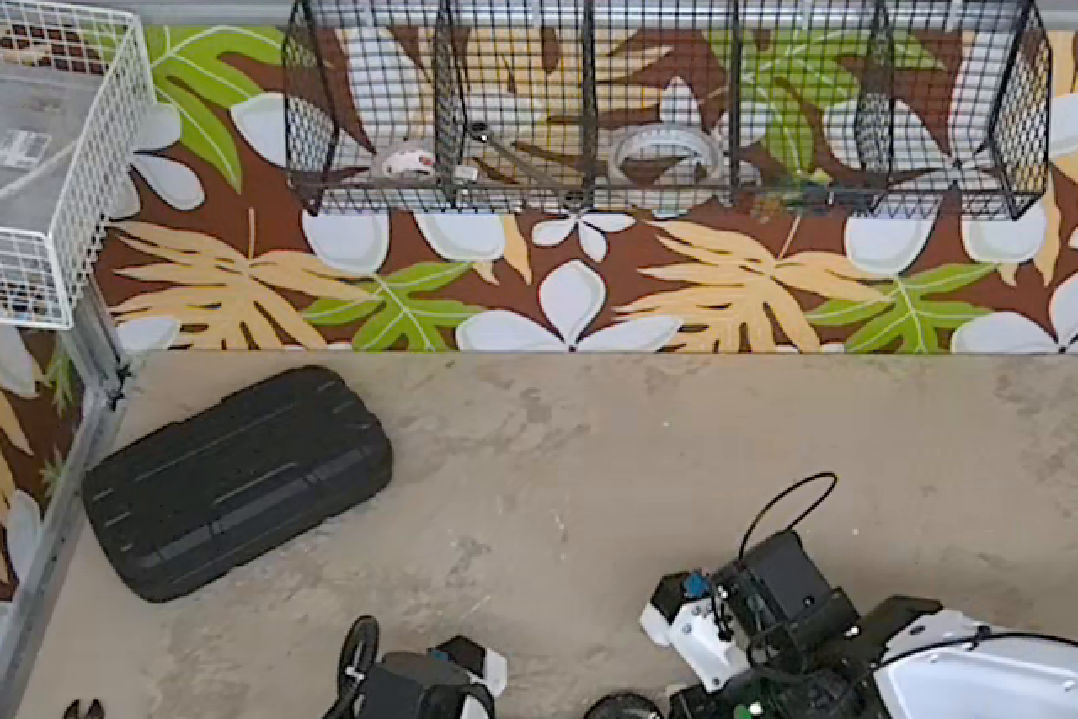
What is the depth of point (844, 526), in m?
1.107
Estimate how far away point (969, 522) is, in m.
1.114
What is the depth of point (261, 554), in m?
1.084
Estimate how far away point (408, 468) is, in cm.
115.3
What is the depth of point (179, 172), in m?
1.093
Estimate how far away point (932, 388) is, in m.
1.226
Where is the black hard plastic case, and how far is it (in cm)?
(174, 504), 104.4 cm
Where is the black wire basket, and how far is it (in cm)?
(448, 74), 98.0 cm
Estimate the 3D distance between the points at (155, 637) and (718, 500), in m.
0.502
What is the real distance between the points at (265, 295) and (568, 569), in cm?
42.1
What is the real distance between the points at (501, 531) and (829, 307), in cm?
40.2
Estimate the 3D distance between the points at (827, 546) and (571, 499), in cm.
23.6
